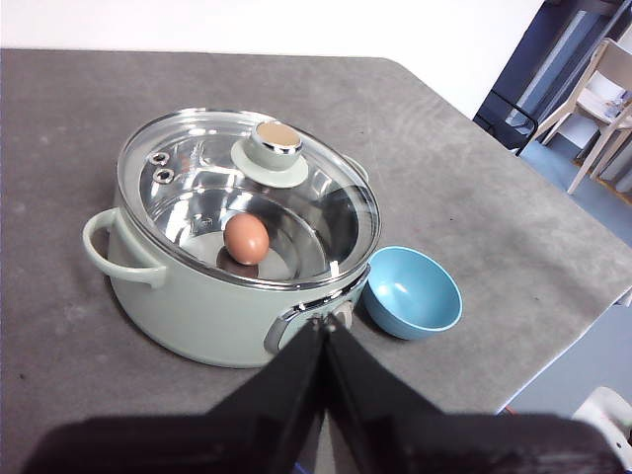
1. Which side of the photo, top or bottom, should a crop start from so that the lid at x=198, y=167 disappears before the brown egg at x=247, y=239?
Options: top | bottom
top
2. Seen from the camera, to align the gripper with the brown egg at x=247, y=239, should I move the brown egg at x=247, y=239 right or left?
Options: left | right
right
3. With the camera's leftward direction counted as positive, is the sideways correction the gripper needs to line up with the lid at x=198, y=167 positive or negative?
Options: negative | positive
positive
